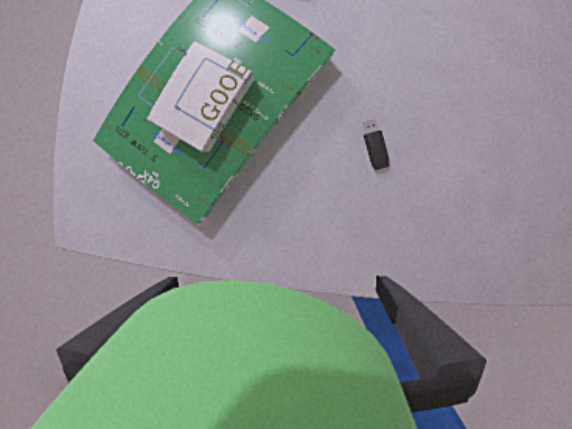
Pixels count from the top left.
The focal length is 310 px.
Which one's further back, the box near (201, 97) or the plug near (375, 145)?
the plug
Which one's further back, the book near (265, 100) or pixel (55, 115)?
pixel (55, 115)
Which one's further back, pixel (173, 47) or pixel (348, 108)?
pixel (348, 108)
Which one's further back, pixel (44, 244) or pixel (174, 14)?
pixel (44, 244)
